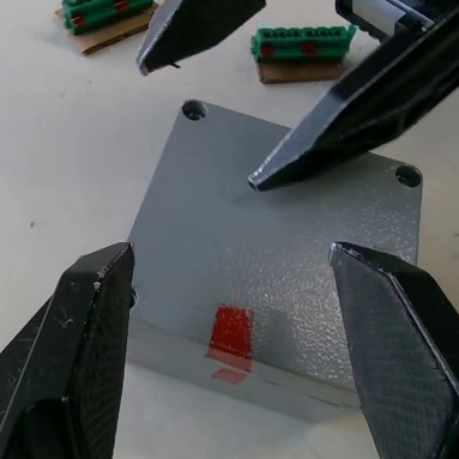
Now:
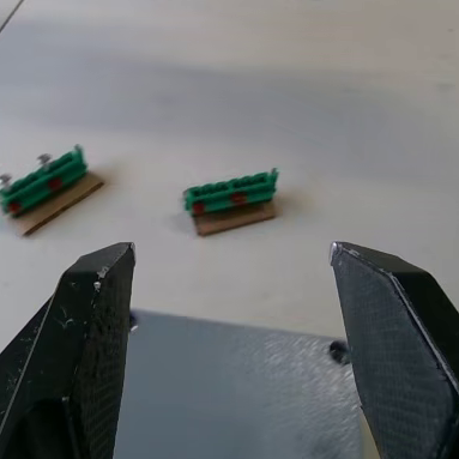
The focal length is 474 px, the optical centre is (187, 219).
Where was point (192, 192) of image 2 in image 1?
[262, 33]
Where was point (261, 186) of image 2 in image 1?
[336, 40]
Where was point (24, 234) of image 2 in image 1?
[83, 52]
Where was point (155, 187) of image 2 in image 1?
hidden
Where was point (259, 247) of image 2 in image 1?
hidden
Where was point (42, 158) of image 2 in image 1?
out of view
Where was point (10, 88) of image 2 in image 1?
out of view
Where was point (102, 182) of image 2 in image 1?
hidden
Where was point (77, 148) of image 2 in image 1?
out of view
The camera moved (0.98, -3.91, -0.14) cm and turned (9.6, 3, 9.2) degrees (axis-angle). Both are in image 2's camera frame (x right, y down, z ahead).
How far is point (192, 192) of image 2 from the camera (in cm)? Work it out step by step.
Match in image 1: (262, 33)
Lens distortion: small
With the camera's turn undone = (262, 33) rotated by (-9.6, -3, -9.2) degrees = (211, 113)
Disparity in y = 113 - 192 = -79 px
Pixels from centre = 113 - 219 = -106 px
Depth = (focal length × move down - pixels from centre × move ahead) / disparity = (474 × (-3.91) - (-106) × (-0.14)) / (-79) = (-1853.34 - 14.84) / (-79) = -1868.18 / (-79) = 23.6 cm
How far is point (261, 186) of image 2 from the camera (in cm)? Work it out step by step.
Match in image 1: (336, 40)
Lens distortion: small
With the camera's turn undone = (336, 40) rotated by (-9.6, -3, -9.2) degrees = (280, 110)
Disparity in y = 110 - 186 = -76 px
Pixels from centre = 110 - 219 = -109 px
Depth = (focal length × move down - pixels from centre × move ahead) / disparity = (474 × (-3.91) - (-109) × (-0.14)) / (-76) = (-1853.34 - 15.26) / (-76) = -1868.6 / (-76) = 24.6 cm
